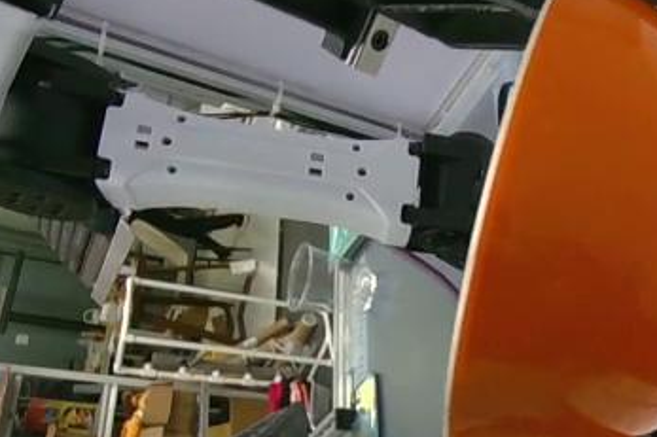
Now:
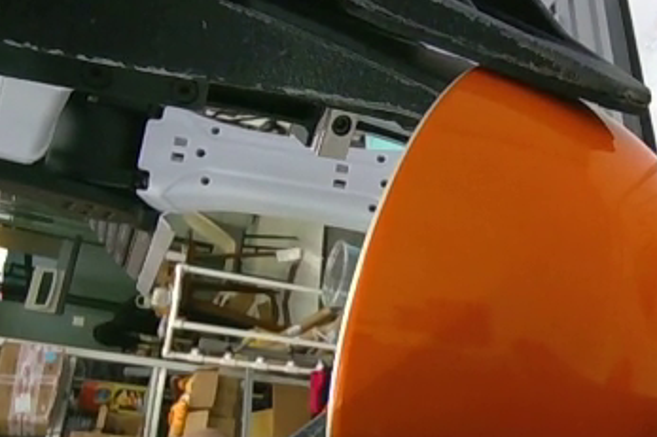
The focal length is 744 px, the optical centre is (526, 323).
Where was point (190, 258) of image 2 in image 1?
[140, 271]
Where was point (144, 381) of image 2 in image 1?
[95, 398]
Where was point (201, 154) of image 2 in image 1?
[167, 142]
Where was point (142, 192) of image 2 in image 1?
[103, 182]
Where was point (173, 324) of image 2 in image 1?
[124, 339]
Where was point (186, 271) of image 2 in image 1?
[137, 284]
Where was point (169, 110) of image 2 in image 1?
[130, 97]
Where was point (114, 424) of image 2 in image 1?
out of view
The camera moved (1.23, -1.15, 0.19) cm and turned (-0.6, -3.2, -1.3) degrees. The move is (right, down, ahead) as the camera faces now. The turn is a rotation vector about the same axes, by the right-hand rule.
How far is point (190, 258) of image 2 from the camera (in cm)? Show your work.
Same point in image 1: (140, 271)
Lens distortion: small
Corrected for the turn = (140, 271) rotated by (0.6, 3.2, 1.3) degrees = (192, 257)
Shift in x = 192 − 190 = 2 px, too small to triangulate
Depth ≈ 421.7 cm
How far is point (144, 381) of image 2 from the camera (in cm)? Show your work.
Same point in image 1: (95, 398)
Lens distortion: small
Corrected for the turn = (95, 398) rotated by (0.6, 3.2, 1.3) degrees = (148, 379)
Shift in x = 148 − 144 = 4 px, too small to triangulate
Depth ≈ 390.0 cm
